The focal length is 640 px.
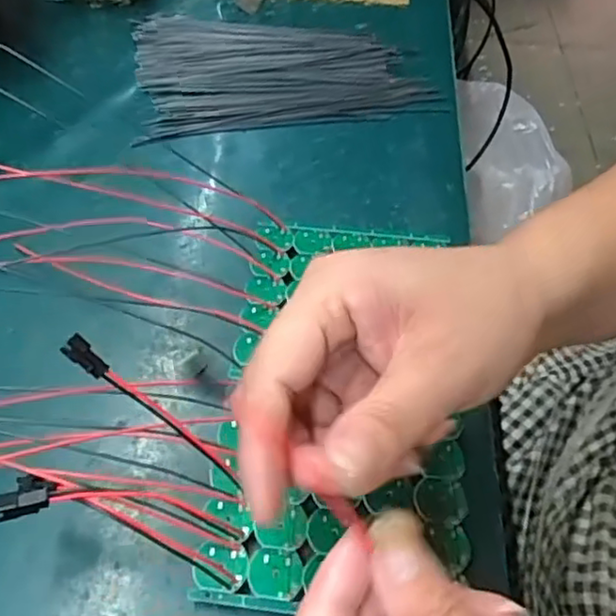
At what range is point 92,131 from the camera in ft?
1.391

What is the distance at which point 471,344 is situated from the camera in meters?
0.204

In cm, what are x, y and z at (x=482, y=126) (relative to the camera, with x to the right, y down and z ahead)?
(21.2, -22.2, 78.1)

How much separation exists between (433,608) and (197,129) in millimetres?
343

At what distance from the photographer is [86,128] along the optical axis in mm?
424

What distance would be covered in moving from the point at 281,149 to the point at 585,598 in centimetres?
30.1

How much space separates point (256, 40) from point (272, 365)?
0.357 metres

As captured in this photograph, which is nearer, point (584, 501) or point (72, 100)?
point (584, 501)

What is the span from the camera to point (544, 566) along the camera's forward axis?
0.359 m

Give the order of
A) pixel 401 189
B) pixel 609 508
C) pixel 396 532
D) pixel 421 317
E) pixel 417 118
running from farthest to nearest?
1. pixel 417 118
2. pixel 401 189
3. pixel 609 508
4. pixel 421 317
5. pixel 396 532

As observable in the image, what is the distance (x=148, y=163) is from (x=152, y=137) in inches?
0.77

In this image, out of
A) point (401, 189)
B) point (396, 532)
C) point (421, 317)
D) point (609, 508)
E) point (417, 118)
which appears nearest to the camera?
point (396, 532)

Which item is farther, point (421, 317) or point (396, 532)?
point (421, 317)

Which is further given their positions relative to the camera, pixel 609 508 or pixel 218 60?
pixel 218 60

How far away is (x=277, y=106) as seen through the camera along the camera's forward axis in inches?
17.42

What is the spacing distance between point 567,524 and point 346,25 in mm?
388

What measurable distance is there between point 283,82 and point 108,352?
0.803 ft

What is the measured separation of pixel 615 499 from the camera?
345 mm

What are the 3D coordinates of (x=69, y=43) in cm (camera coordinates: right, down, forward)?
(-19.4, -21.5, 49.8)

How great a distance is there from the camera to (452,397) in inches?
7.79

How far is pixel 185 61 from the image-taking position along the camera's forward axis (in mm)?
467

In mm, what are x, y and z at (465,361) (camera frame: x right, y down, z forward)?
(48, 16, 201)

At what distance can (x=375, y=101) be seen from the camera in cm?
45.1
